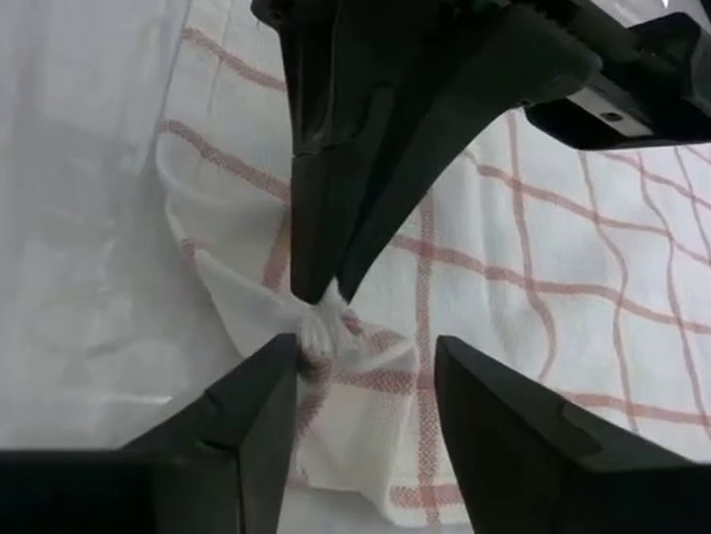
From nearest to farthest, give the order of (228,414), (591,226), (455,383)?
(228,414), (455,383), (591,226)

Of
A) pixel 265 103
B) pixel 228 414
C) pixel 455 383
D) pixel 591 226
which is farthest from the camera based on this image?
pixel 591 226

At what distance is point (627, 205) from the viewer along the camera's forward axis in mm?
300

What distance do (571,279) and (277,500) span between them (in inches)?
7.78

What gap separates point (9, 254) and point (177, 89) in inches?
3.25

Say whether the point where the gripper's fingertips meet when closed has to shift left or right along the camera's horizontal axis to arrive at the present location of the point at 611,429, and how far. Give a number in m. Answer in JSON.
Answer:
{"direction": "right", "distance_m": 0.032}

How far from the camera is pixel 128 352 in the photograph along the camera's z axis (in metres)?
0.13

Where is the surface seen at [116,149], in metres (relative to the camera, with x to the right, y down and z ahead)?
(-0.077, -0.038, 0.150)

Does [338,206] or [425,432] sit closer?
[338,206]

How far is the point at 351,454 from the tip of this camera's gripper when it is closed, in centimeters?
4.8

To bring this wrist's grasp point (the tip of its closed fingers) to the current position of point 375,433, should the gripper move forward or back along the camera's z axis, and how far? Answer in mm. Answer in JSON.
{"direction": "forward", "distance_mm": 35}

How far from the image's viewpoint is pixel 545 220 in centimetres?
24.8

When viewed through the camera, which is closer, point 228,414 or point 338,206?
point 228,414

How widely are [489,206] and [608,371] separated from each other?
0.09m

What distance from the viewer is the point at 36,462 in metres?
0.03

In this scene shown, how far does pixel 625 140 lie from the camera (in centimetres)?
15.9

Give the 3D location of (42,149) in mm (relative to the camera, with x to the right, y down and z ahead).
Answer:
(-94, -35, 137)

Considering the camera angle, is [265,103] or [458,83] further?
[265,103]

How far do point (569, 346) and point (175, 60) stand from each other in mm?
202

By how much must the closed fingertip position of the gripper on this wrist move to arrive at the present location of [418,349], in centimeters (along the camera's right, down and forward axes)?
(1.9, 1.1, 6.8)

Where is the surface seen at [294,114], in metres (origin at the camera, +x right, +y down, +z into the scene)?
(-0.016, -0.040, 0.125)

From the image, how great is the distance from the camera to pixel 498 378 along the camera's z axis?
3.26 inches

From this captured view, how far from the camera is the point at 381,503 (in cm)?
14.2

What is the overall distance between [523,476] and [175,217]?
0.12 m

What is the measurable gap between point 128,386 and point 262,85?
127 mm

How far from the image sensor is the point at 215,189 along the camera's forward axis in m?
0.16

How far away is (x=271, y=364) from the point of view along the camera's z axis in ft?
0.28
